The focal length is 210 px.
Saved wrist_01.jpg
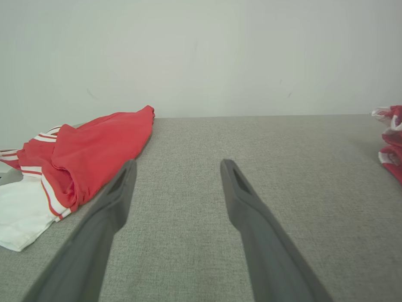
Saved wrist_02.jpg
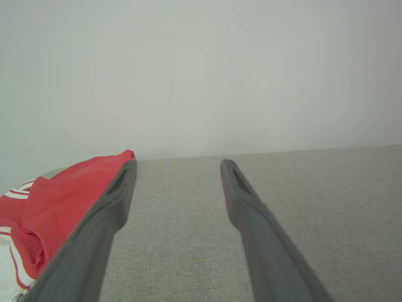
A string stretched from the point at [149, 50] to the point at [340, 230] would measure 54.6 centimetres.
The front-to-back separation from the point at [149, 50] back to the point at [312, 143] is 14.7 centimetres.
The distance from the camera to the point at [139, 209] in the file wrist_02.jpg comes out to 29.6 centimetres.
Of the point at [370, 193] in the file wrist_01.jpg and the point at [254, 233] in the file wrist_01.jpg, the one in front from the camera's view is the point at [254, 233] in the file wrist_01.jpg.
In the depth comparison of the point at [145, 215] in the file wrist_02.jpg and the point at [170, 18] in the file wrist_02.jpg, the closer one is the point at [145, 215] in the file wrist_02.jpg.
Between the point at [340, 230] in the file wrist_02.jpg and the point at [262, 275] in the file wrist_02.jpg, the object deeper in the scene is the point at [340, 230] in the file wrist_02.jpg.
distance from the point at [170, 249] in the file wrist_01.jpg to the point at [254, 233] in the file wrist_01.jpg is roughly 14.4 centimetres
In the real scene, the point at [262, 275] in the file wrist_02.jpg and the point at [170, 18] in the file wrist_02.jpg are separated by 59.7 centimetres, point to point.
